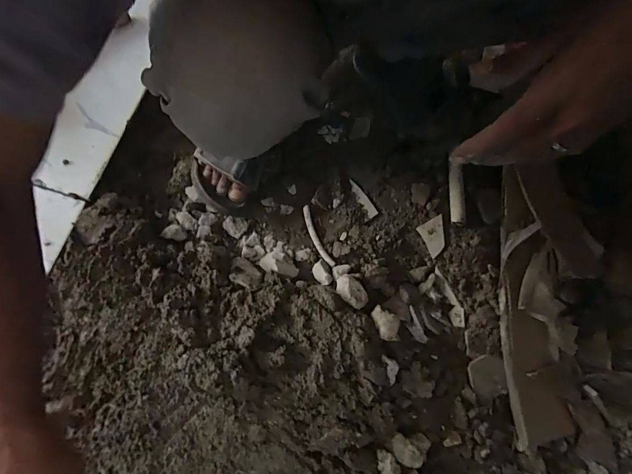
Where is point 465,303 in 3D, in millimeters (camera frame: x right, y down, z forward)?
(240, 107, 568)

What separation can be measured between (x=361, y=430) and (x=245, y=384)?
16.3cm

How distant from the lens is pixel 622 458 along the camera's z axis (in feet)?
1.871

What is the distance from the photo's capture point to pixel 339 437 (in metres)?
0.458

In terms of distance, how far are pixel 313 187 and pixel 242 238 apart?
14.8 cm

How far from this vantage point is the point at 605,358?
599 millimetres

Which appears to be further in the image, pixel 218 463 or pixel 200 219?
pixel 200 219

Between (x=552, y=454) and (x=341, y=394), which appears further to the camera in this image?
(x=552, y=454)

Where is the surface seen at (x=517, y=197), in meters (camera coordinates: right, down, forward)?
(0.323, -0.063, 0.568)

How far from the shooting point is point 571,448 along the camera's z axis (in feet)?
1.856

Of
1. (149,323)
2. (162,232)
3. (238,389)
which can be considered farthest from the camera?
(162,232)

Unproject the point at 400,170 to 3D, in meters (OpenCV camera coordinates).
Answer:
(0.143, -0.113, 0.600)

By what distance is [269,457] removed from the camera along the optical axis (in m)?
0.454

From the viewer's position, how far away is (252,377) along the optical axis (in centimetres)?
45.1

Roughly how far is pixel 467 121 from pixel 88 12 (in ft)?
1.739

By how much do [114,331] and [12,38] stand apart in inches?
15.66

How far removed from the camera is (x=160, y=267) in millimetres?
515

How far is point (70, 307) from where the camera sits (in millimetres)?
492

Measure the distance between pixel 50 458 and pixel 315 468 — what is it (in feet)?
0.945

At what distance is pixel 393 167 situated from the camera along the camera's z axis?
60.3 cm

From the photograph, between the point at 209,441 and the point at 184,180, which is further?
the point at 184,180

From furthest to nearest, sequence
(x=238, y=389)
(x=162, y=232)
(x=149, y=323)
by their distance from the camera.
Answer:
1. (x=162, y=232)
2. (x=149, y=323)
3. (x=238, y=389)

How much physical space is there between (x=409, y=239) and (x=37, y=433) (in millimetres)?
509
